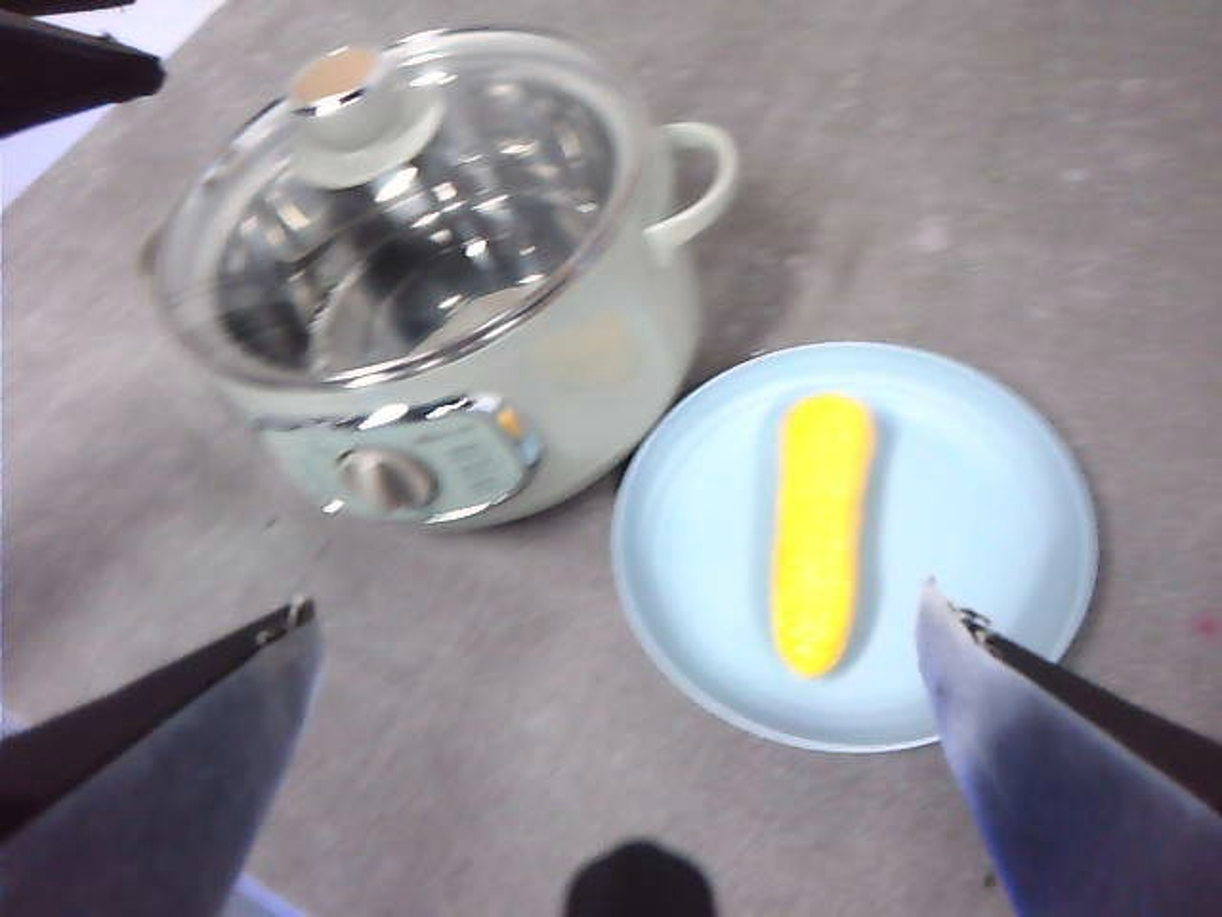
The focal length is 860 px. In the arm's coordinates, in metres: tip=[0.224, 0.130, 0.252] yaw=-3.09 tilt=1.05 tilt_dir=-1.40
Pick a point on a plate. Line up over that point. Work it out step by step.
Plate: pixel (995, 497)
Going straight down, the gripper lands: below the image
Offset right in the image: about 0.124 m
Offset up in the image: about 0.163 m
Image right, in the arm's axes = (cos(yaw), sin(yaw)) = (cos(-3.09), sin(-3.09)) = (-0.999, -0.052)
Image up, in the arm's axes = (-sin(yaw), cos(yaw)) = (0.052, -0.999)
Move = offset right * image right + offset up * image up = 0.124 * (-0.999, -0.052) + 0.163 * (0.052, -0.999) = (-0.115, -0.169) m
Goal = tip + move = (0.224, 0.130) + (-0.115, -0.169) = (0.109, -0.039) m
Length of the move = sqrt((-0.115)^2 + (-0.169)^2) = 0.204 m
Lined up already (within 0.02 m)? 0.204 >= 0.02, so no
